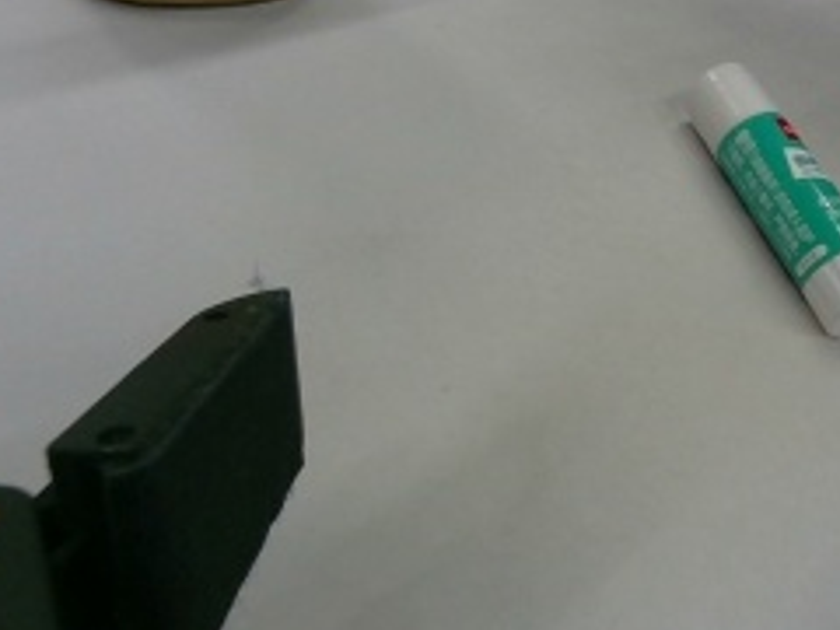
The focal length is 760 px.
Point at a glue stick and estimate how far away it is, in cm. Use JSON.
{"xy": [796, 197], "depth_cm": 22.5}
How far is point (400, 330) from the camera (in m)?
0.188
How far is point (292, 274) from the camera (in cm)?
19.0
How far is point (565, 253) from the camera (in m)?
0.218
